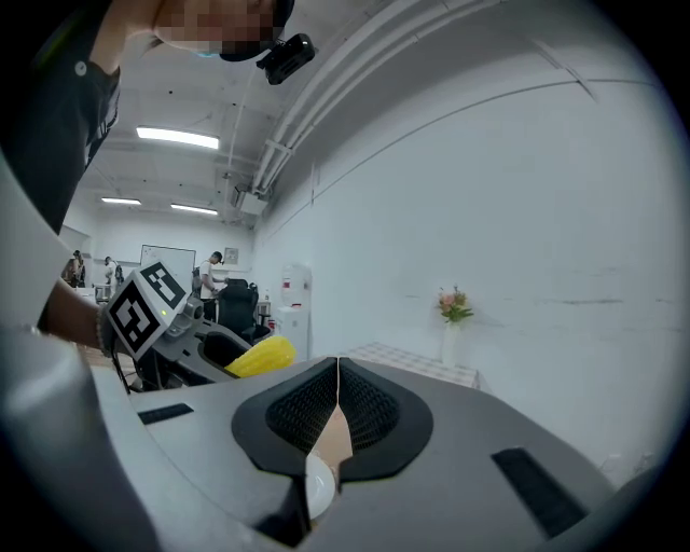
Of pixel (317, 211) and pixel (370, 132), the camera is farther from pixel (317, 211).
Of pixel (226, 242) and pixel (253, 203), the shallower in depth is pixel (253, 203).
Along the optical axis, pixel (248, 246) is offset behind pixel (378, 304) by 372 centimetres.
Pixel (469, 350) has a depth from the camera of 58 centimetres.
A straight line from pixel (226, 242) to pixel (378, 304) would be 518 centimetres long.
distance from pixel (253, 203) to pixel (469, 350) is roughly 394 centimetres
